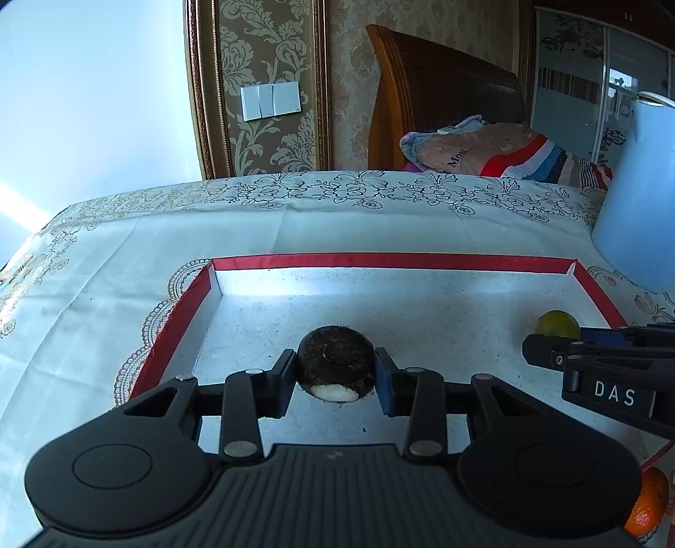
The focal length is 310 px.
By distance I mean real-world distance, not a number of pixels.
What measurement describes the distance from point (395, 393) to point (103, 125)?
0.77m

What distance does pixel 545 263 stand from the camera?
8.97 inches

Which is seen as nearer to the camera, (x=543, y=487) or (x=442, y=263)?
(x=543, y=487)

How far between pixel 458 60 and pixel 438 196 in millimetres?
1298

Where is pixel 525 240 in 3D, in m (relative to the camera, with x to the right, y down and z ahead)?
(0.221, -0.046, 0.315)

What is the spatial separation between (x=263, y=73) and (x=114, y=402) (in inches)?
30.78

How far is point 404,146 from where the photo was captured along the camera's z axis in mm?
962

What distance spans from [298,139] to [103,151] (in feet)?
1.73

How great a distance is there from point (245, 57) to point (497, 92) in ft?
5.41

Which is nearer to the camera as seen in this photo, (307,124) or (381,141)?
(307,124)

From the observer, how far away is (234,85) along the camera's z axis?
0.62m

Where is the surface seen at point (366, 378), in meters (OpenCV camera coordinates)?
(0.015, 0.044, 0.138)

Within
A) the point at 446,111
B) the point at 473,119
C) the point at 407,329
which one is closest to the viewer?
the point at 407,329

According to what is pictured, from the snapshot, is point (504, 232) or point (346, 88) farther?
point (346, 88)

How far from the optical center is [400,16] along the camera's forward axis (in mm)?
892

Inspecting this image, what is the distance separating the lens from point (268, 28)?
0.59 metres

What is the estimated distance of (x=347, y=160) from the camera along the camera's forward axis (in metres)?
1.06

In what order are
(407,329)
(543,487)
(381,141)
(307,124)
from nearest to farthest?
1. (543,487)
2. (407,329)
3. (307,124)
4. (381,141)

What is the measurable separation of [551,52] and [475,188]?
342.3cm

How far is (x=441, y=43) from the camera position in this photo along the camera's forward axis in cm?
112.3

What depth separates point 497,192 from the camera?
434 mm

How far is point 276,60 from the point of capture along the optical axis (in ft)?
2.17

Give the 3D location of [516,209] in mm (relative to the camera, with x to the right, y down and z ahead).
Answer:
(258, -102, 387)
